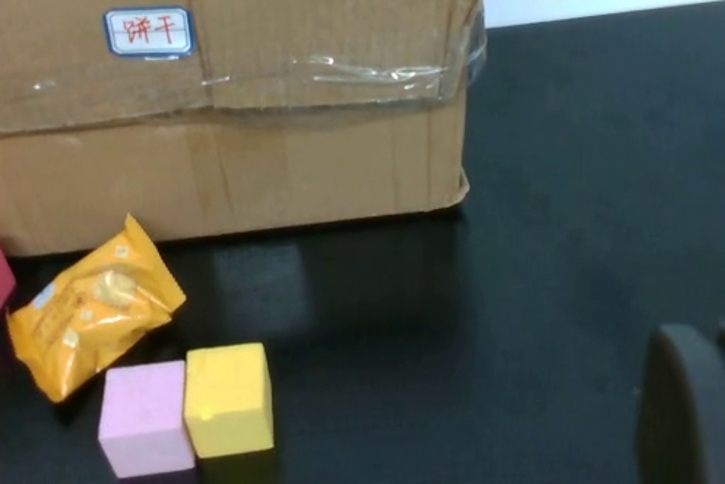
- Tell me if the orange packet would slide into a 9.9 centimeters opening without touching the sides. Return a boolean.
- true
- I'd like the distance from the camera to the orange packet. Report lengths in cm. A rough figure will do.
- 45 centimeters
